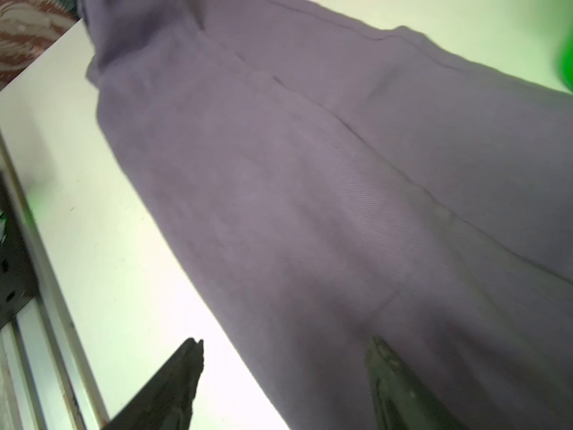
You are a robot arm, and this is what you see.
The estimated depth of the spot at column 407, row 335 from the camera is 15.3 centimetres.
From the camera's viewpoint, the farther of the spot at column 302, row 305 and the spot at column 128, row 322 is the spot at column 128, row 322.
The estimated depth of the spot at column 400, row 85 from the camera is 20.9 centimetres.
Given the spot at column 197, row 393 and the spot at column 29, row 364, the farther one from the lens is the spot at column 29, row 364.
